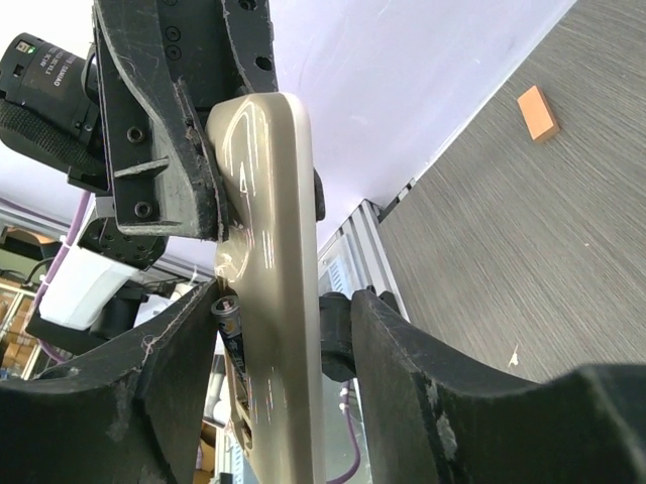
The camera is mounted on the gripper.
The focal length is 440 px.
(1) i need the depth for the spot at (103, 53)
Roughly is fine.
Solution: 6 inches.
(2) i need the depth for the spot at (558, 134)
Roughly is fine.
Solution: 19 inches.
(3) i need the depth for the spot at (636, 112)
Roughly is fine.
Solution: 17 inches.
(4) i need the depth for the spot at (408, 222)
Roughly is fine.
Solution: 26 inches.
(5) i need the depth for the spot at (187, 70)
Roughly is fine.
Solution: 7 inches.
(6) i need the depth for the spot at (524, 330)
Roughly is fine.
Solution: 17 inches.
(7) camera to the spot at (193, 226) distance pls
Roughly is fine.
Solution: 5 inches.
